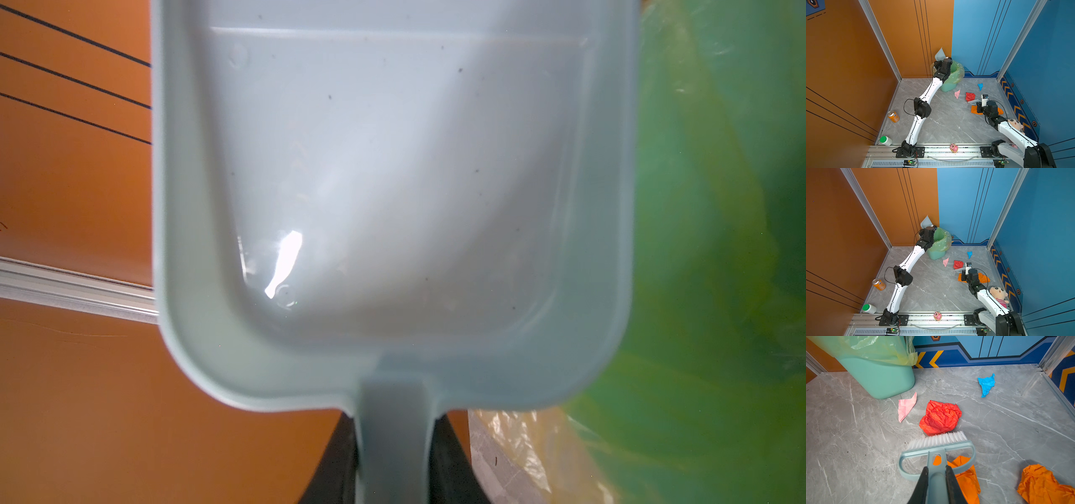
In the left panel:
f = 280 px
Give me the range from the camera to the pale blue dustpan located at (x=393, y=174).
8.9 centimetres
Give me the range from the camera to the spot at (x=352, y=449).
7.7 centimetres
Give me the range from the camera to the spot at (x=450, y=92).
8.7 centimetres
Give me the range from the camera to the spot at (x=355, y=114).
8.6 centimetres
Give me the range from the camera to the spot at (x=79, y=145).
31.5 centimetres
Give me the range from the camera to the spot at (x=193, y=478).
45.5 centimetres
